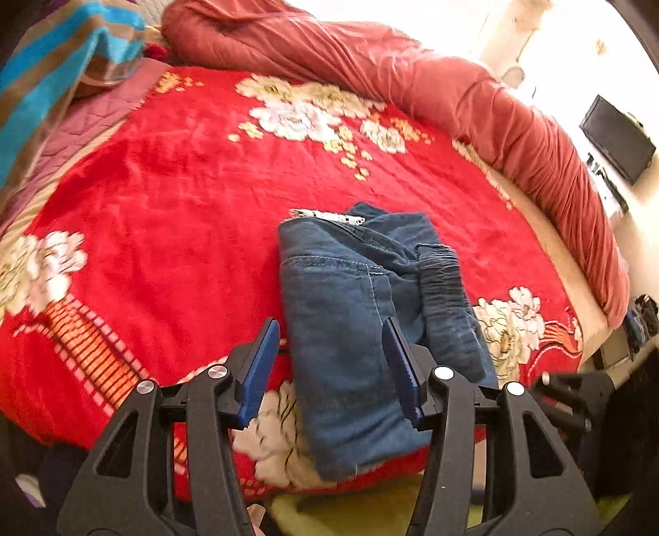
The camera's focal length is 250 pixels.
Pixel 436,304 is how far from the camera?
6.5 inches.
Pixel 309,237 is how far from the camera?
7.5 inches.
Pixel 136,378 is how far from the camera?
4.6 inches.
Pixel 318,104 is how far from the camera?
17.8 inches.
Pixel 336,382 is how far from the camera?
5.3 inches.
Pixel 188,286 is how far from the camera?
6.8 inches.
